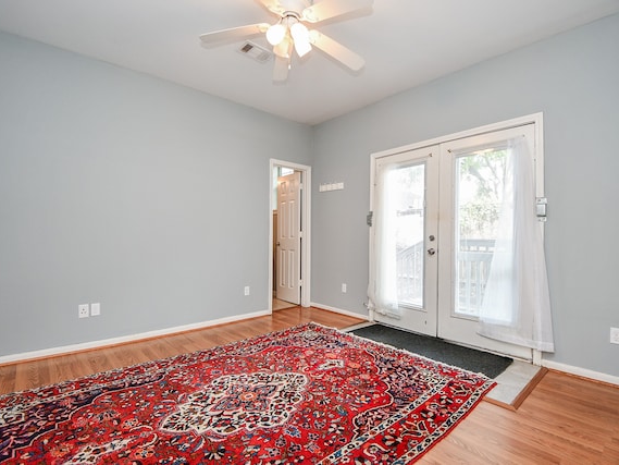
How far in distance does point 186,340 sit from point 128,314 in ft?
2.09

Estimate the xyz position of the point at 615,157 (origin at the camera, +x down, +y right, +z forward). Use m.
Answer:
(-0.56, 2.29, 2.39)

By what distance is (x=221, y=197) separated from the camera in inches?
153

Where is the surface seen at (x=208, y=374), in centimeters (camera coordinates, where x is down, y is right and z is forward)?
(109, -79, 242)

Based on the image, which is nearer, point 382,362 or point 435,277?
point 382,362

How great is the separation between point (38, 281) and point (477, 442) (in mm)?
3485

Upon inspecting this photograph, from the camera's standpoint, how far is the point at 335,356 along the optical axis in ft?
9.14

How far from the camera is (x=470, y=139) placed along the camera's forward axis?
10.2 feet

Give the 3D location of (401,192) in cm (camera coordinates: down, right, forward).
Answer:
(-48, 109, 372)

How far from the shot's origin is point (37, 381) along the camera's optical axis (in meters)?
2.29

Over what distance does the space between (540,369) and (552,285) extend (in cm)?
69

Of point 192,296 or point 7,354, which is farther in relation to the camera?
point 192,296

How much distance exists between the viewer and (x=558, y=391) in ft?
7.40

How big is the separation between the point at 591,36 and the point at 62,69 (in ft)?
14.7

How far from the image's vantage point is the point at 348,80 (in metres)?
3.43

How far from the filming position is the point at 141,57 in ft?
9.86

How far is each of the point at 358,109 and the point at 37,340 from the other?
14.0ft

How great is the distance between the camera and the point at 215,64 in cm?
313

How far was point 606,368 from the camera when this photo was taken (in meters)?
2.40

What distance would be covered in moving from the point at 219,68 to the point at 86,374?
300 centimetres
